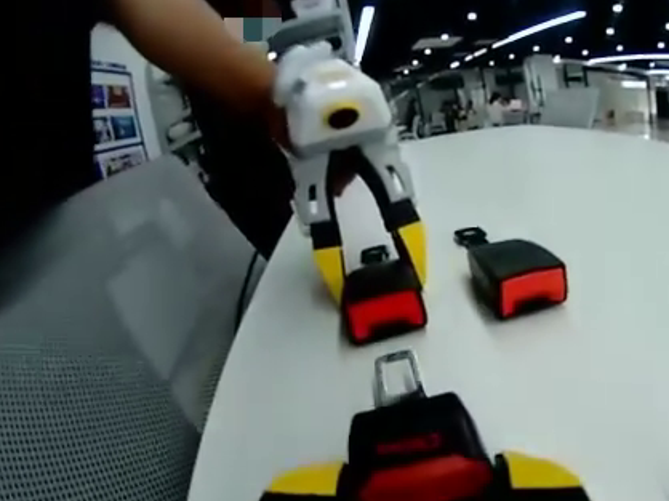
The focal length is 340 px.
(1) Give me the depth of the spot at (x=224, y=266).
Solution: Roughly 14.3 inches
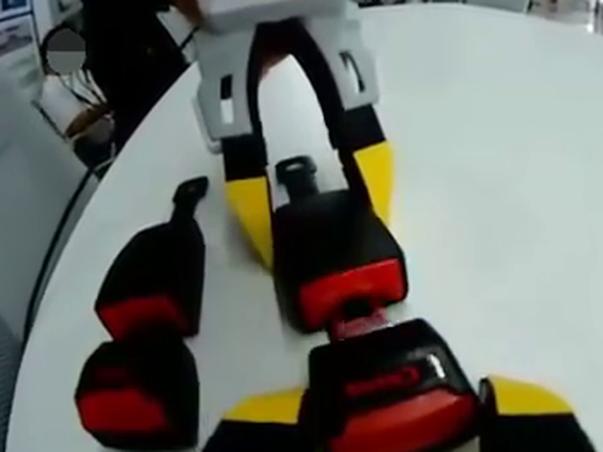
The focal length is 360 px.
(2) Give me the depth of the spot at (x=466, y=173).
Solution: Roughly 8.8 inches
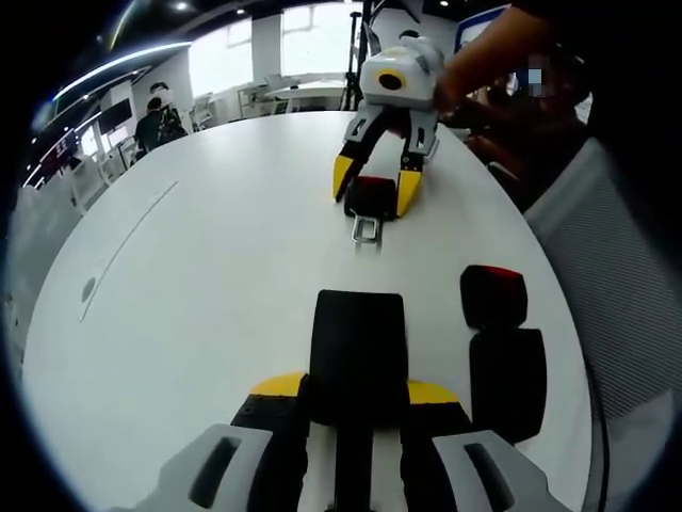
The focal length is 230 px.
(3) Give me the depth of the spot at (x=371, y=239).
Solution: Roughly 7.9 inches
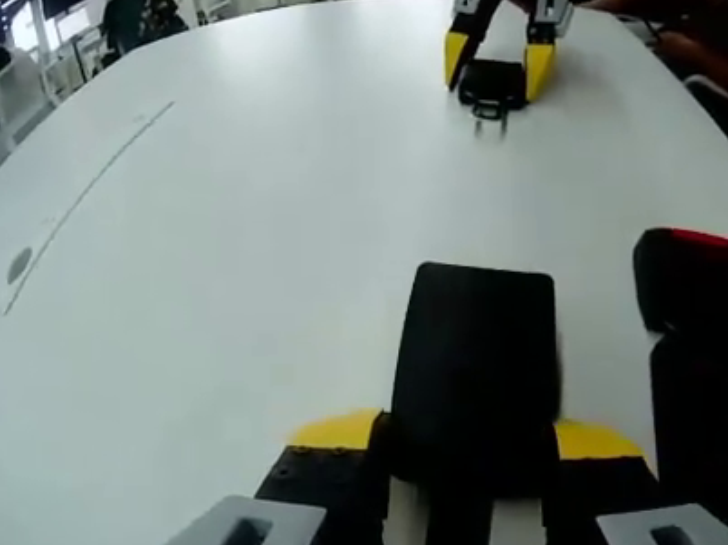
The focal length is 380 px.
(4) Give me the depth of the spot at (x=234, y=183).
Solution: Roughly 9.8 inches
